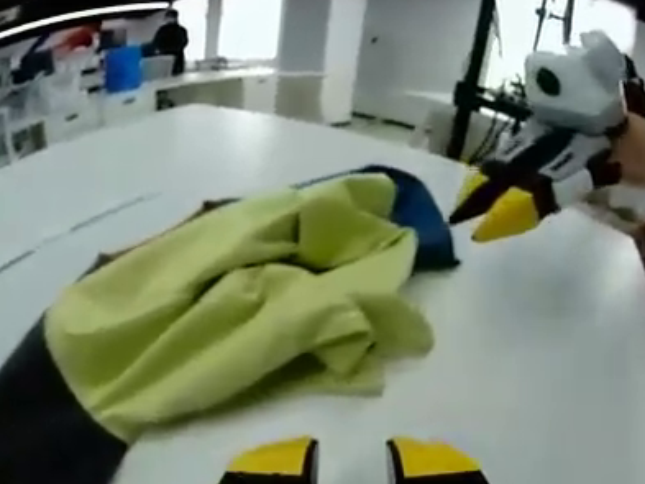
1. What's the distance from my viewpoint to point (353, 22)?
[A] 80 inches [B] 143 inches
B
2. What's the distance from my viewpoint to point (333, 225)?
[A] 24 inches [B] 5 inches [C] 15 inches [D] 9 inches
D
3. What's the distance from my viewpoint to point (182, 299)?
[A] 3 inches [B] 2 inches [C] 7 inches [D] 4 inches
C
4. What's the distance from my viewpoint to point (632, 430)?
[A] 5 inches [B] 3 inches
A
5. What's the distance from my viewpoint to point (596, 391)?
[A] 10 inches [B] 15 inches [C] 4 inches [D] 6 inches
D
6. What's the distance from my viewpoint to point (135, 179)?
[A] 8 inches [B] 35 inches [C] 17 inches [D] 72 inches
C
